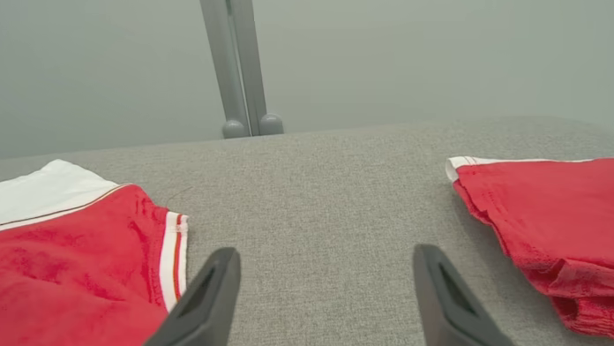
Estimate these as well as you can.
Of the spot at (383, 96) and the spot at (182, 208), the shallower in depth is the spot at (182, 208).
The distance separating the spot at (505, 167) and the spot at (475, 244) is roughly six centimetres.
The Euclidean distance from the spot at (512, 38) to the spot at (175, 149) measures fifty-five centimetres.
